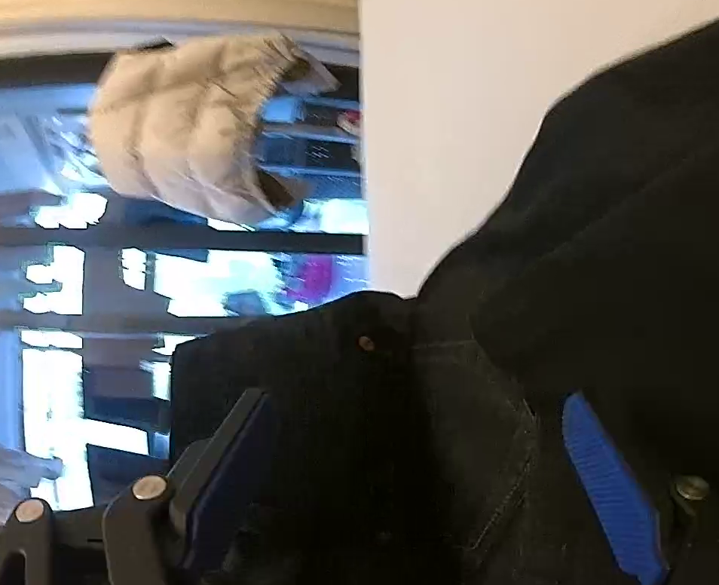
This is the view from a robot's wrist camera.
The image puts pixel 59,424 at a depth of 7.0 ft.
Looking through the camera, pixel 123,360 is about 7.5 ft away.
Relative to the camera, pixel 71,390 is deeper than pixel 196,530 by 6.9 ft.
